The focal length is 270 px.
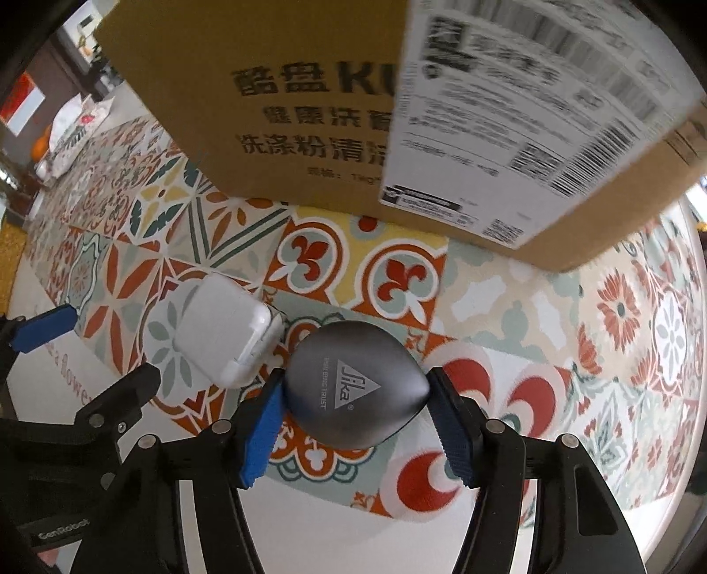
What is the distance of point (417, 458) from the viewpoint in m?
0.115

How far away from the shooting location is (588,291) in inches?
4.96

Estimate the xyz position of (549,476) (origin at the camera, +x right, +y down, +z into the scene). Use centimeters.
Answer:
(5.6, 5.1, 5.3)

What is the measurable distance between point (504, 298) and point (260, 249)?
0.139m

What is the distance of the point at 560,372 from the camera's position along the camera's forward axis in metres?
0.117

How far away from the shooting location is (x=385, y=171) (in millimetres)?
101

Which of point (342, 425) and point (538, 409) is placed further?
point (538, 409)

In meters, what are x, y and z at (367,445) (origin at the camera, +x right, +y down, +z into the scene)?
(0.004, 0.056, 0.097)

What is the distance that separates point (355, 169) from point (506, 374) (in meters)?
0.121

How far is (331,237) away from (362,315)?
47 mm

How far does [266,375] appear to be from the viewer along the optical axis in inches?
5.16

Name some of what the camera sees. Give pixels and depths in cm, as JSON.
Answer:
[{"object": "white square charger block", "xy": [225, 329], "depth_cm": 10.9}, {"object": "large cardboard box", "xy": [354, 110], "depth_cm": 7.2}, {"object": "grey teardrop-shaped case", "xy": [354, 387], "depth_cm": 9.6}]

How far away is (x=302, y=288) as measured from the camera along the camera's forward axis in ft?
0.462

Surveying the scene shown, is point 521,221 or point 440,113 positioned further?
point 521,221

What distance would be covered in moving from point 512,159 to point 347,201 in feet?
0.279

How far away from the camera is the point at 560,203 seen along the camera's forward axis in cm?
7.7

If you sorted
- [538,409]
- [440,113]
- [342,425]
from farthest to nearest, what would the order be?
1. [538,409]
2. [342,425]
3. [440,113]

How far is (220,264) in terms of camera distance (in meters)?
0.149
